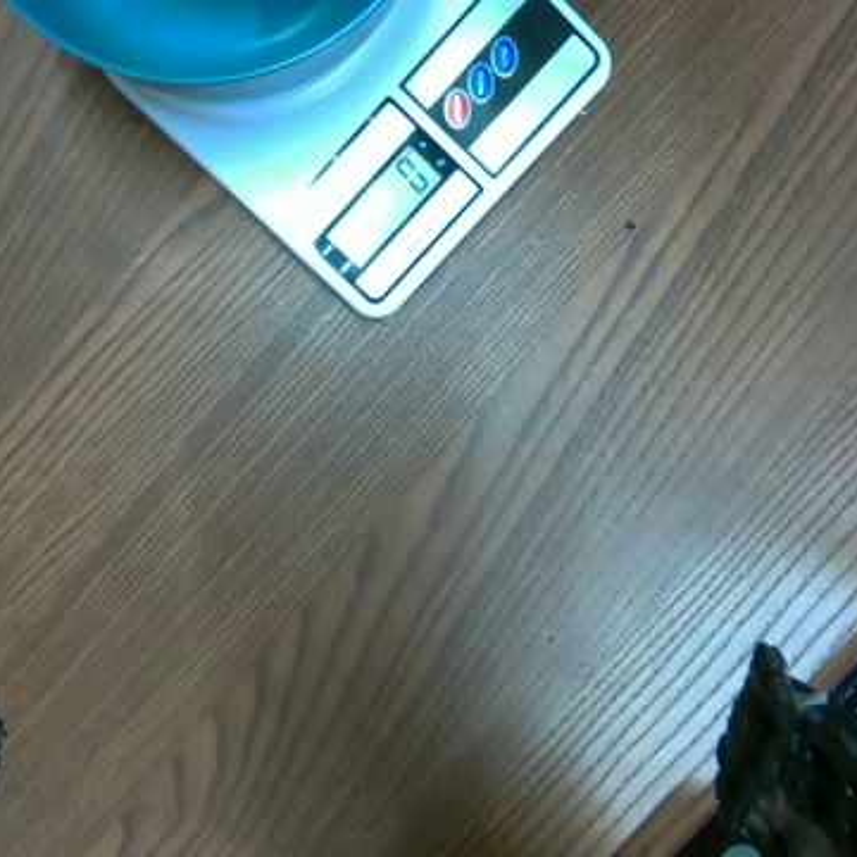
<question>Determine if the end effector, advanced 19 centimetres along its pointing direction, would still be short of the scale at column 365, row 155. (yes/no)</question>
<answer>yes</answer>
<question>Is the scale higher or lower than the gripper's aim point in the wrist camera, and by what distance? (in cm) A rough figure will do.</question>
<answer>up: 3 centimetres</answer>
